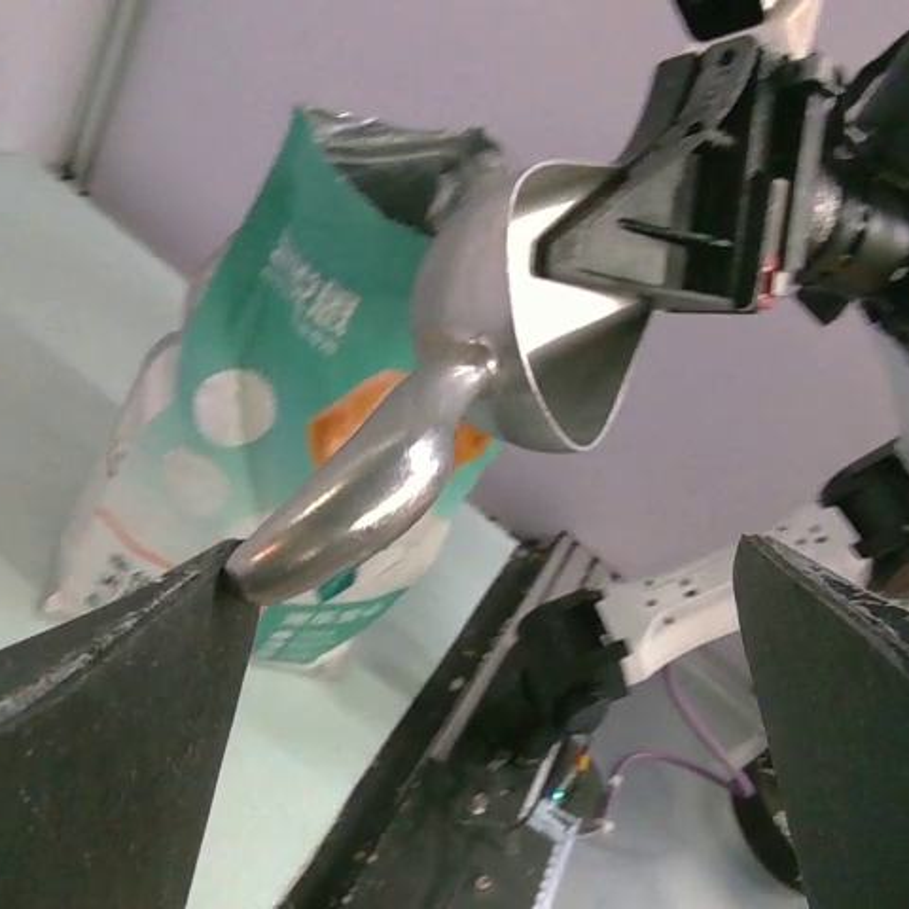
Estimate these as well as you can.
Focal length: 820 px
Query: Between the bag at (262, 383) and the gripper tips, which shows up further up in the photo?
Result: The bag at (262, 383)
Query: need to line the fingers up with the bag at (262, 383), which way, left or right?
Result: Left
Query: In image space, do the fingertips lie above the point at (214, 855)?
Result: Yes
